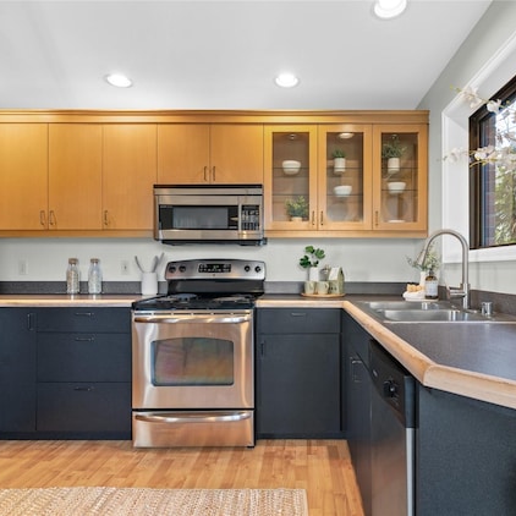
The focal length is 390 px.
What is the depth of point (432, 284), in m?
2.37
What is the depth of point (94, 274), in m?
2.91
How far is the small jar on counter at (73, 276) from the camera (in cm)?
291.2
